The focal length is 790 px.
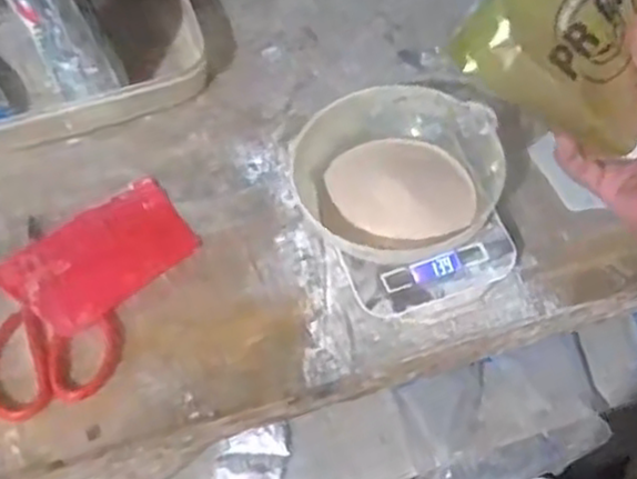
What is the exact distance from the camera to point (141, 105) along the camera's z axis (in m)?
0.794

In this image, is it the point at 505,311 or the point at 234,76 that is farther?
the point at 234,76

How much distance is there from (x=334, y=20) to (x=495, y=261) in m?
0.362

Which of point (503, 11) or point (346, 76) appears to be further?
point (346, 76)

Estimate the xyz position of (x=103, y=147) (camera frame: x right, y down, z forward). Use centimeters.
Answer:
(-19.7, -8.7, 79.3)

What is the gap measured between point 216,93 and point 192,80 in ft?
0.095

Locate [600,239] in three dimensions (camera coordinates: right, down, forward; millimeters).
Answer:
(247, 0, 662)

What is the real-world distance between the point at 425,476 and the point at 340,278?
34.8cm

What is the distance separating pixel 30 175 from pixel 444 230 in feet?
1.284

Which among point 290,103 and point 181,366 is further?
point 290,103

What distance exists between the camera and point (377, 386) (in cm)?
65.4

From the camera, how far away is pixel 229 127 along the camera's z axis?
0.793 metres

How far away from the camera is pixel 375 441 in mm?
959

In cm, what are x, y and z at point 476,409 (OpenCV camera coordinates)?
(19.7, 21.1, 96.2)

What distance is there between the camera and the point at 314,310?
26.31 inches

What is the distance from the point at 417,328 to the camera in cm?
64.3

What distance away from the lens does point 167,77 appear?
0.791 meters

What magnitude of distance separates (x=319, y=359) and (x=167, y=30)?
1.427ft

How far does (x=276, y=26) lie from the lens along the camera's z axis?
84.6 cm

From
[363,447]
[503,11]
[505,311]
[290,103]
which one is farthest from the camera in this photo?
[363,447]

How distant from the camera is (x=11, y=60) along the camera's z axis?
0.853 m

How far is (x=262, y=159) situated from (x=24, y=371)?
0.874ft

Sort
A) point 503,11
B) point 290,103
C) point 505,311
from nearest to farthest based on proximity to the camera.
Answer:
point 503,11 < point 505,311 < point 290,103
